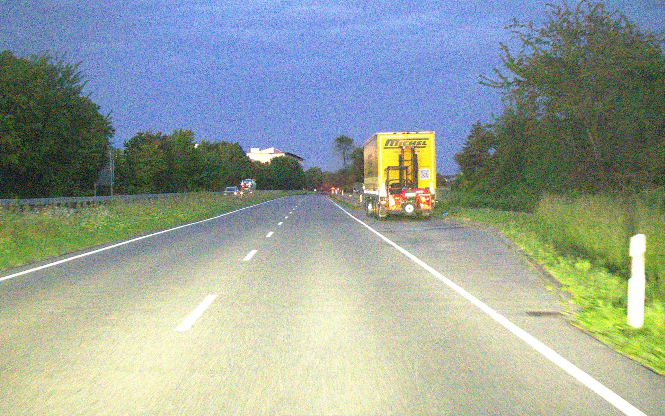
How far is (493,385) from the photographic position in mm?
9271

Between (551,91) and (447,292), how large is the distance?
132 ft

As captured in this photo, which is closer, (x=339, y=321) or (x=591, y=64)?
(x=339, y=321)

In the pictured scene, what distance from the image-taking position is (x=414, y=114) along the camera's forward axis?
52.8 meters

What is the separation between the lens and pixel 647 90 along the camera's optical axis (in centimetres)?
5467

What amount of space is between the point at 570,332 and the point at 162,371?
4.75m

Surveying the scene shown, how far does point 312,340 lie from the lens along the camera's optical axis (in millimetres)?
11907

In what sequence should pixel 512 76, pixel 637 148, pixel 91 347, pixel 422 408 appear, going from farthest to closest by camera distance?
pixel 512 76 > pixel 637 148 > pixel 91 347 > pixel 422 408

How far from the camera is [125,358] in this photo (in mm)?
10628

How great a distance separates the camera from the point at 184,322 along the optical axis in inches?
527

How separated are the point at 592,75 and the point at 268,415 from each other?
4698 cm

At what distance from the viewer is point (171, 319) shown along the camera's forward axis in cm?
1370

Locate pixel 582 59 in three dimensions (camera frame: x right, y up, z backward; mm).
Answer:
(11214, 6362, -52758)

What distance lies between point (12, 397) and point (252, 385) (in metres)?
1.81

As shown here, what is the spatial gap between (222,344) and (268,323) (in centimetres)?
178

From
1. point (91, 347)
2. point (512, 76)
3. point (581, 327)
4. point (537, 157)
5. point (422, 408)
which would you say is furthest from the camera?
point (537, 157)

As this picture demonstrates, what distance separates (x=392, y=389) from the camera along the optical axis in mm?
9037

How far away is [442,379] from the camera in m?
9.60

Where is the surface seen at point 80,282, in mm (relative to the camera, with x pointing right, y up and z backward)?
(-3906, -1220, -18567)

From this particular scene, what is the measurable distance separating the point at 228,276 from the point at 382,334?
8.08 meters

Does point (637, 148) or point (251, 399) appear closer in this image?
point (251, 399)

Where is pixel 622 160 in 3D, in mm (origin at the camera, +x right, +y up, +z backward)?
(13380, 1963, -54330)

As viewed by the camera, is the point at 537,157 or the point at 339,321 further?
the point at 537,157
